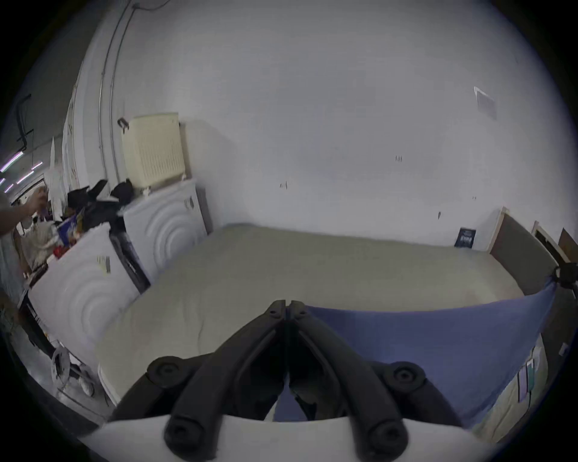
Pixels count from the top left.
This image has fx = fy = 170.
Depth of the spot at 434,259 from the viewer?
69.6 centimetres
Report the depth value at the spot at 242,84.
74.0 centimetres
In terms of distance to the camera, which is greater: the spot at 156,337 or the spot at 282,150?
The spot at 282,150
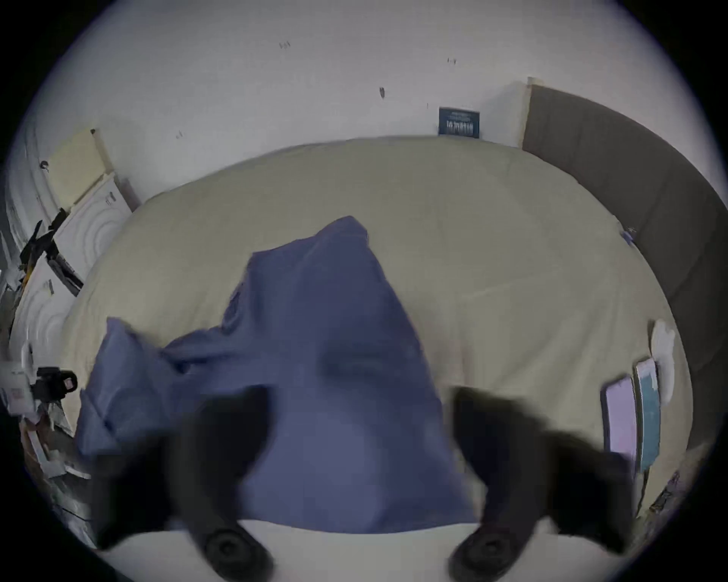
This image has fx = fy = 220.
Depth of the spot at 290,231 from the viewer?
31.5 centimetres
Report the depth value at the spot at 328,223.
30.9 centimetres
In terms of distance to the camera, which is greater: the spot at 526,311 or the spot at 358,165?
The spot at 358,165
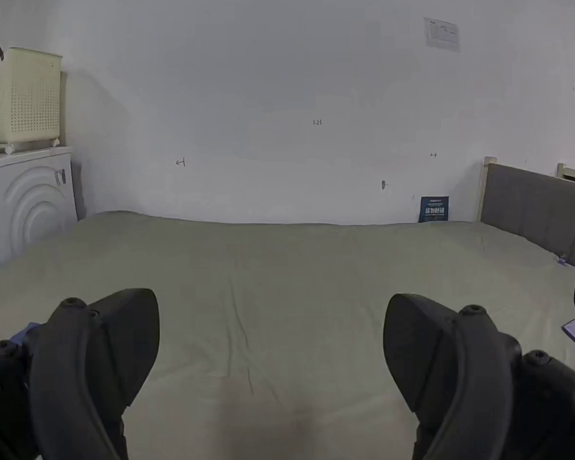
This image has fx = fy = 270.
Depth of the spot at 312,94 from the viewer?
111.5 centimetres
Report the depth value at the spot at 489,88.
109.7 centimetres
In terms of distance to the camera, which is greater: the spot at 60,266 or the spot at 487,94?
The spot at 487,94
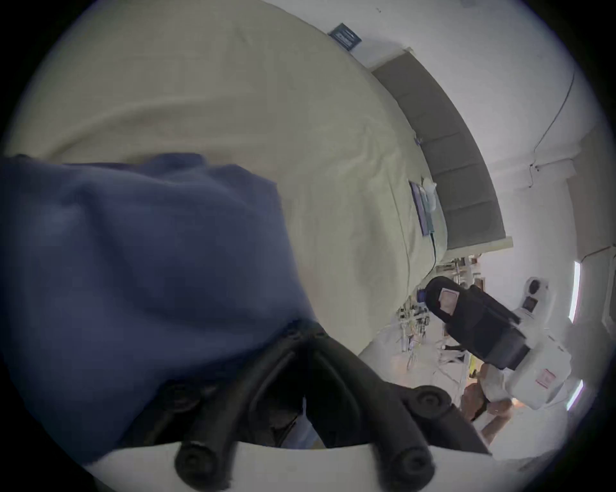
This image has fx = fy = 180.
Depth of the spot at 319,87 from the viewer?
20.7 centimetres
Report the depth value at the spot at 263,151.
12.5 centimetres
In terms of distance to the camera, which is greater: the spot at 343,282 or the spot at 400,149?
The spot at 400,149
